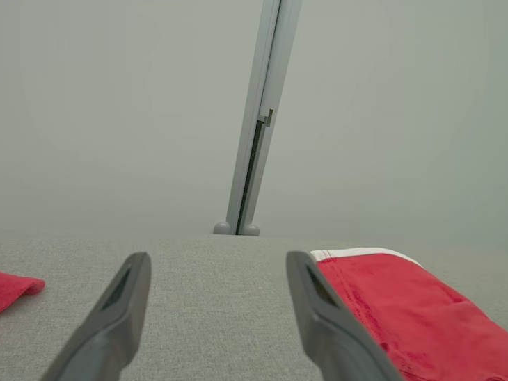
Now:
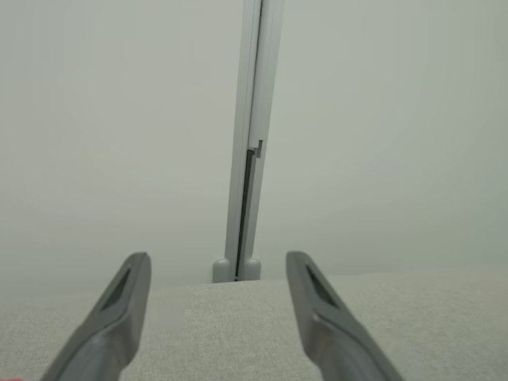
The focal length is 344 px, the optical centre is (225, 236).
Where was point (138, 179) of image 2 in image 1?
[151, 136]
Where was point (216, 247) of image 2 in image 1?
[218, 208]
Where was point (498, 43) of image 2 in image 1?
out of view
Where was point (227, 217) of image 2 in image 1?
[231, 181]
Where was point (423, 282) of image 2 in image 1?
[405, 252]
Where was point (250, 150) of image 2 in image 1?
[259, 120]
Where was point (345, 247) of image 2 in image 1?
[341, 223]
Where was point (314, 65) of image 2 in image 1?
[330, 41]
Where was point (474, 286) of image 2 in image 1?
[452, 260]
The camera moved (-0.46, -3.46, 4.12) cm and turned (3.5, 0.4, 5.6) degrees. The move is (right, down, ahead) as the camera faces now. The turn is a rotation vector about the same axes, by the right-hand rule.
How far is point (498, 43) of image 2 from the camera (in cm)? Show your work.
Same point in image 1: out of view, so can't triangulate
Estimated depth ≈ 68.9 cm
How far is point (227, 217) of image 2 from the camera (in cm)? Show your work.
Same point in image 1: (231, 181)
Lens distortion: small
Without the rotation = (231, 181) rotated by (-3.5, -0.4, -5.6) degrees = (224, 202)
Disparity in y = 202 − 217 = -15 px
Pixels from centre = 202 − 236 = -34 px
Depth = (focal length × move down − pixels from centre × move ahead) ÷ disparity = (344 × (-3.46) − (-34) × 4.12) ÷ (-15) = (-1190.24 − (-140.08)) ÷ (-15) = -1050.16 ÷ (-15) = 70.0 cm
